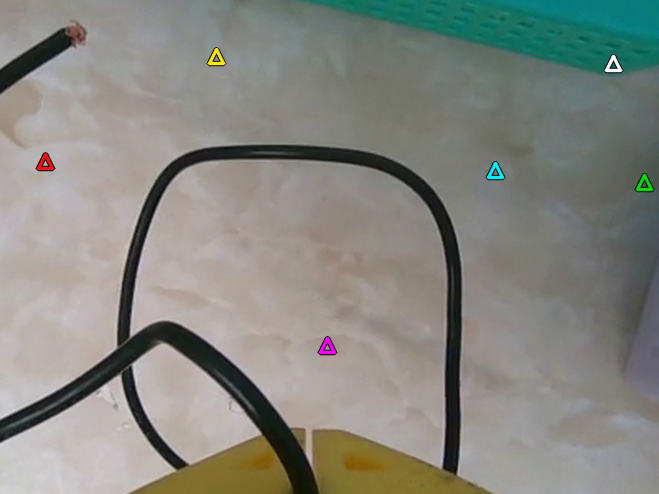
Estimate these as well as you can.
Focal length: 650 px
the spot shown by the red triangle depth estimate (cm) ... 25.9
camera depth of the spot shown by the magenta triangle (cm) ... 25.7
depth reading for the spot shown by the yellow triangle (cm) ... 27.0
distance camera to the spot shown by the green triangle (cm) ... 27.5
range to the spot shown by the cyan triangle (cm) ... 27.1
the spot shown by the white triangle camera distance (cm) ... 25.8
